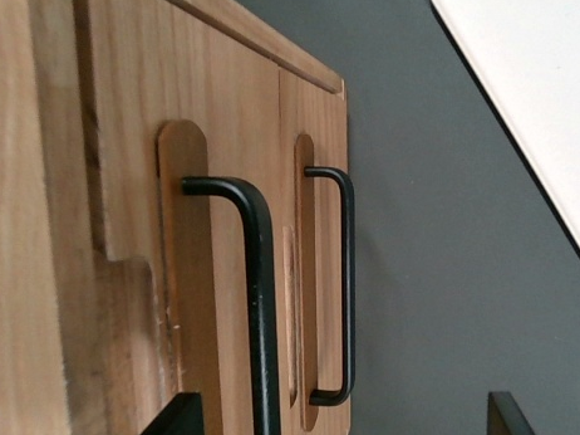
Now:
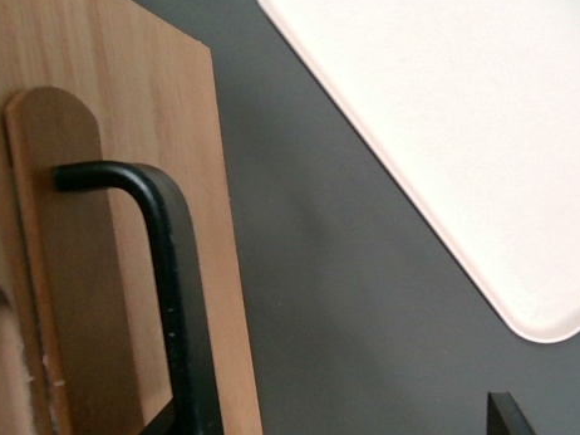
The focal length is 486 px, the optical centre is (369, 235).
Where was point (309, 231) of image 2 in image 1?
[445, 215]
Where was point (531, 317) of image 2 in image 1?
out of view
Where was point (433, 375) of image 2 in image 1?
[542, 356]
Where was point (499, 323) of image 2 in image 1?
out of view
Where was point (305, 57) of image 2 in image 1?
[466, 54]
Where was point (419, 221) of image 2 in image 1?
[551, 218]
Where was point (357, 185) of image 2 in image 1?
[497, 178]
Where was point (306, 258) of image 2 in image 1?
[439, 238]
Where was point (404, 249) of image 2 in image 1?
[533, 241]
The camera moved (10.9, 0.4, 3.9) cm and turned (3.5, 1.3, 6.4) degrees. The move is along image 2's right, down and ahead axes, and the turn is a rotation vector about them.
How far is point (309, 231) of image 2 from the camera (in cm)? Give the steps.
Same point in image 1: (445, 215)
Lens distortion: small
Without the rotation = (445, 215) rotated by (-3.5, -1.3, -6.4) degrees = (433, 237)
Shift in x = 433 - 309 = 124 px
Pixels from centre = 433 - 369 = 64 px
Depth = (focal length * move right - pixels from centre * move ahead) / shift = (486 * 10.9 - 64 * 3.9) / 124 = (5297.4 - 249.6) / 124 = 5047.8 / 124 = 40.7 cm
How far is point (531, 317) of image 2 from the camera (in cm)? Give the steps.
Same point in image 1: out of view, so can't triangulate
Depth ~ 38.2 cm
